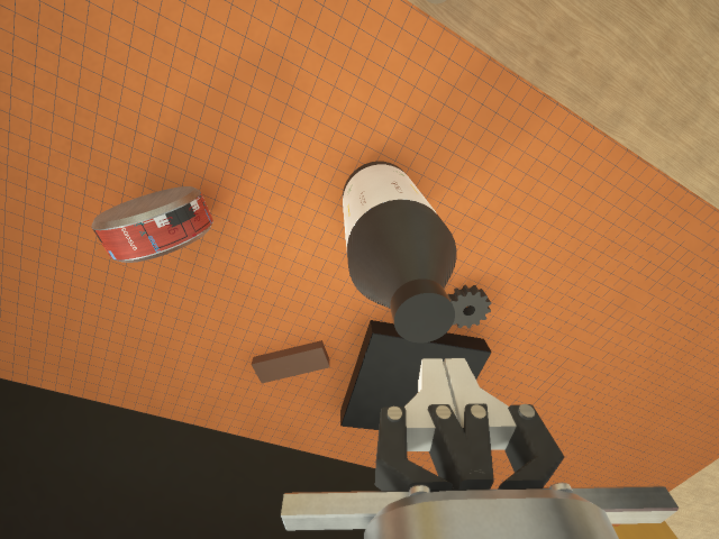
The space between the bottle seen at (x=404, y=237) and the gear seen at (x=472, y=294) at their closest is 4.2 in.
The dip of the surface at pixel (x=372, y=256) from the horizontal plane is 61 degrees.
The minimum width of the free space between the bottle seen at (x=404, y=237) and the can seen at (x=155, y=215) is 4.5 in.
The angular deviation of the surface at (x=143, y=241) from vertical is 79 degrees.
